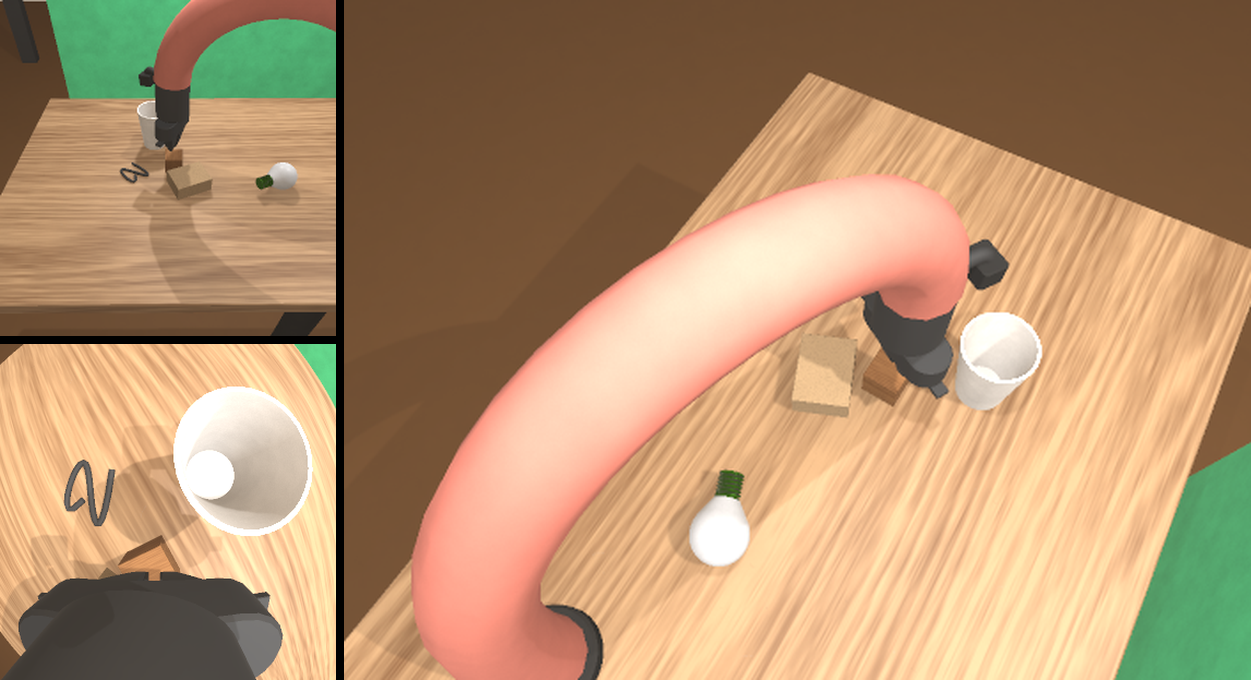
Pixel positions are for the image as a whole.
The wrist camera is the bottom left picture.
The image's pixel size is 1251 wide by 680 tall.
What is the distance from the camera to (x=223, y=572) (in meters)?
0.19

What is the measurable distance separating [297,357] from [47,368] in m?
0.33

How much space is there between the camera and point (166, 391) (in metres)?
0.17

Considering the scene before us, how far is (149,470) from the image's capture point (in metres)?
0.18

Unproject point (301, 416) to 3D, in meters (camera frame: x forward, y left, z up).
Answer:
(0.176, -0.157, 0.114)

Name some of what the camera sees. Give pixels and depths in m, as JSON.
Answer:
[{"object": "cup", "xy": [242, 461], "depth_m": 0.157}, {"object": "cube", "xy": [150, 559], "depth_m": 0.151}]

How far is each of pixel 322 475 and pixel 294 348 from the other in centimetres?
18.5

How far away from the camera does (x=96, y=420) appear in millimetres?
178

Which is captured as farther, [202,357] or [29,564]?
[29,564]

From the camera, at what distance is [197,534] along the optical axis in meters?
0.19

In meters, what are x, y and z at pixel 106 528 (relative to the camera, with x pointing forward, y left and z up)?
(0.189, 0.061, -0.017)

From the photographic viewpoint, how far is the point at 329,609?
20.2 centimetres

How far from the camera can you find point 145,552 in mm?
151

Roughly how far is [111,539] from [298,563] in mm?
214

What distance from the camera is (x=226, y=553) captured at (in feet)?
0.63

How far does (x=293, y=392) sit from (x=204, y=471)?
0.523ft
